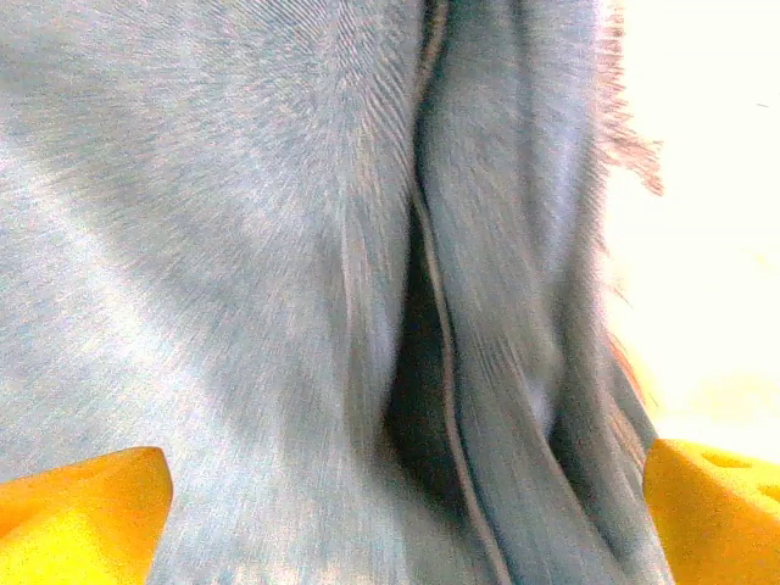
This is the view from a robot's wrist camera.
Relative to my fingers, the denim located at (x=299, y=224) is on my left.
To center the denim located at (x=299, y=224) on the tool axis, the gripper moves 1 in left and 1 in up.
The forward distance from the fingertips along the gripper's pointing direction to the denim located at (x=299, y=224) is 3 in.
